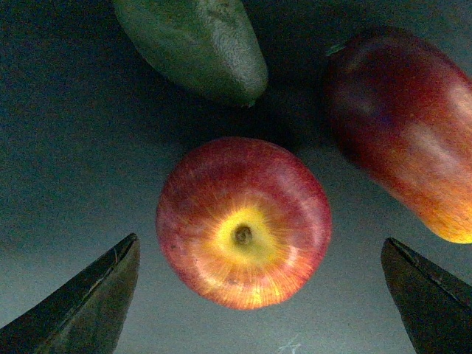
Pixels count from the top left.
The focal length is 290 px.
Q1. How far is it, along the gripper's heading, from the fingertips to the apple located at (243, 220)?
A. 0.061 m
B. 0.016 m
C. 0.032 m
D. 0.118 m
A1. B.

